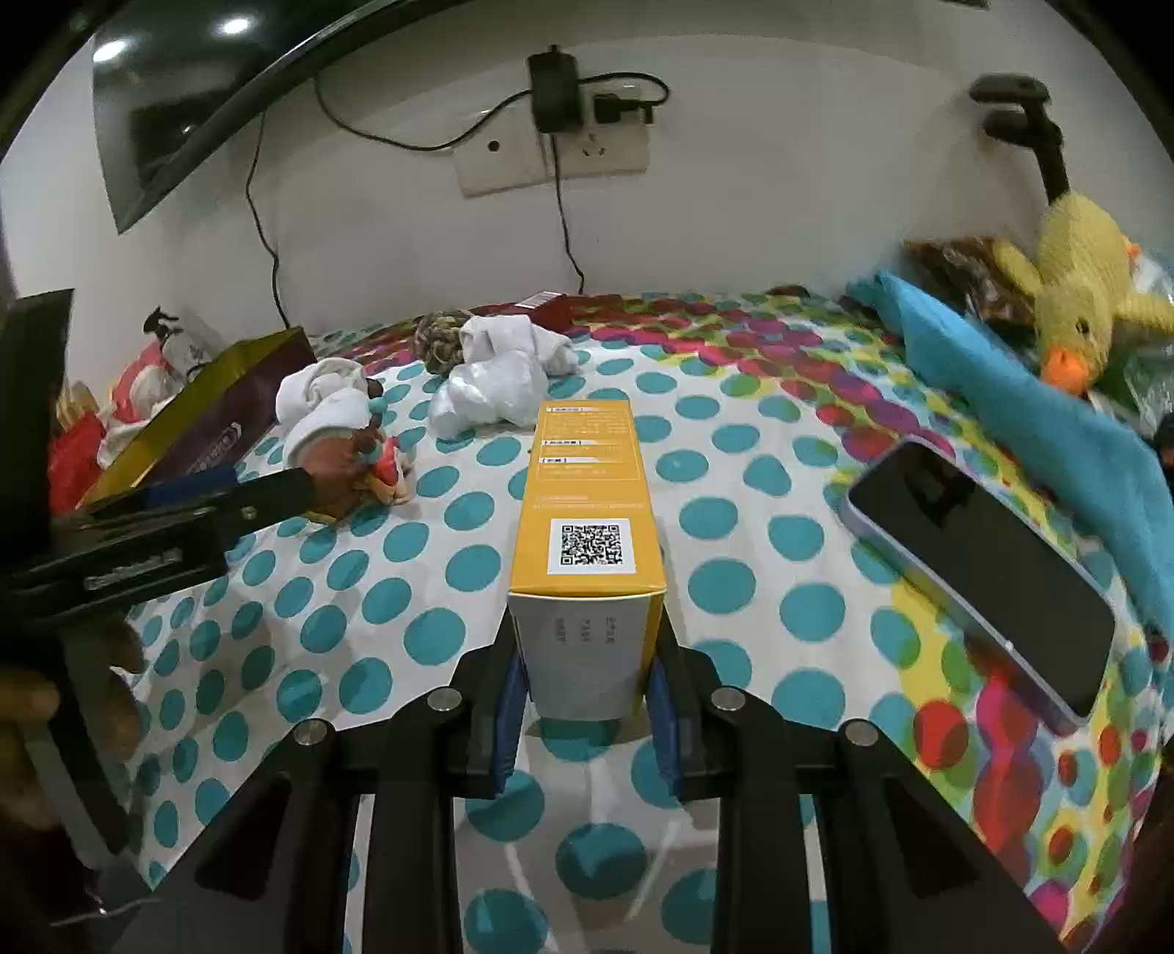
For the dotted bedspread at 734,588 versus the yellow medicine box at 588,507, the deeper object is the dotted bedspread.
